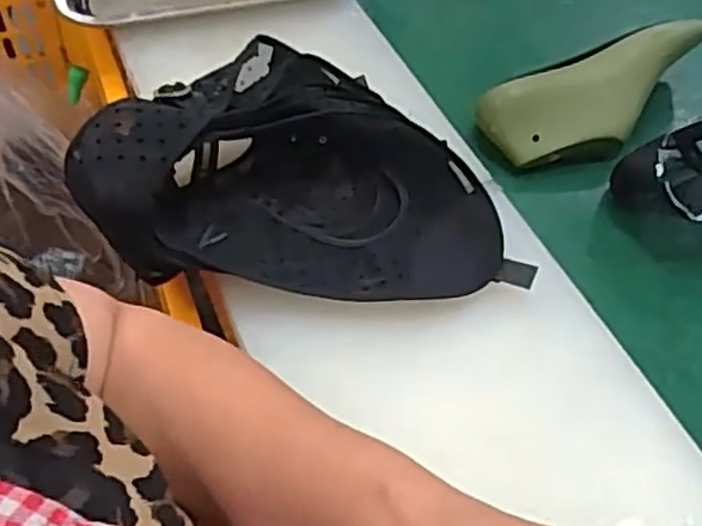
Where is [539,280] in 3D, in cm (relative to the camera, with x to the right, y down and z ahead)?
(14.1, 1.3, 56.8)

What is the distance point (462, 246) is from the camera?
0.58 meters

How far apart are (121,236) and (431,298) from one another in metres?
0.22

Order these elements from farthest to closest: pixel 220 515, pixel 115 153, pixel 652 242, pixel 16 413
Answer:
pixel 652 242, pixel 115 153, pixel 220 515, pixel 16 413

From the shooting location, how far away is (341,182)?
0.63 metres

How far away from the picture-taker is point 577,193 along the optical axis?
2.366ft

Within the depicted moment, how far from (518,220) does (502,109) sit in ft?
0.50

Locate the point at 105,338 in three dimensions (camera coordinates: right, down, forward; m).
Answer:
(-0.112, 0.035, 0.362)

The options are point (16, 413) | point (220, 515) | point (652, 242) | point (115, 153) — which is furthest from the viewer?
point (652, 242)

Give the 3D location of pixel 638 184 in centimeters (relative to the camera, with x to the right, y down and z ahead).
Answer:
(25.1, -6.8, 66.2)

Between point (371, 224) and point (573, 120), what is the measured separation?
25.6 centimetres

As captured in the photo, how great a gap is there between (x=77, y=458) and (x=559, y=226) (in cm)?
52.3

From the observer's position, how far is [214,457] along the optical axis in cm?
32.4

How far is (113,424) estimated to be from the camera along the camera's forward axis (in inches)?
12.09

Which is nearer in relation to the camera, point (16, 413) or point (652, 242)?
point (16, 413)

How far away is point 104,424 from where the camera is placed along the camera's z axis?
0.30 m

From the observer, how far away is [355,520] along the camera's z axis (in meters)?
0.28

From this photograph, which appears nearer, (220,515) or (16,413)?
(16,413)

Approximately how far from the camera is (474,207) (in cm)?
60.9

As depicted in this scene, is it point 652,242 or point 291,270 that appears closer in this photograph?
point 291,270

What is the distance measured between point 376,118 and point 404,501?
0.40 m

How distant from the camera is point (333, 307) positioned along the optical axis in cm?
54.7

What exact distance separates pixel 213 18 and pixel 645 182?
44.4cm
